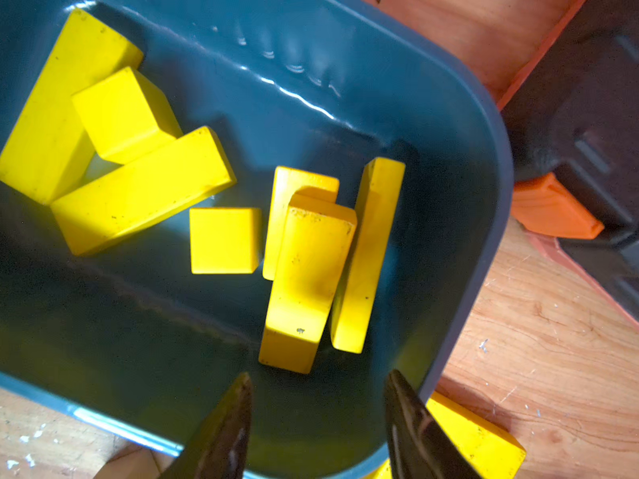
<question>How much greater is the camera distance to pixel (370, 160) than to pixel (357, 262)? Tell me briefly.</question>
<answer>Subtracting the depth of pixel (357, 262) from that of pixel (370, 160) gives 2.5 cm.</answer>
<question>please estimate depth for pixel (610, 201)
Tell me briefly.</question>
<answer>Looking through the camera, pixel (610, 201) is about 10.7 cm away.</answer>
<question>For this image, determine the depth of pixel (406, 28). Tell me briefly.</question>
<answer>Pixel (406, 28) is at a depth of 9.1 cm.</answer>
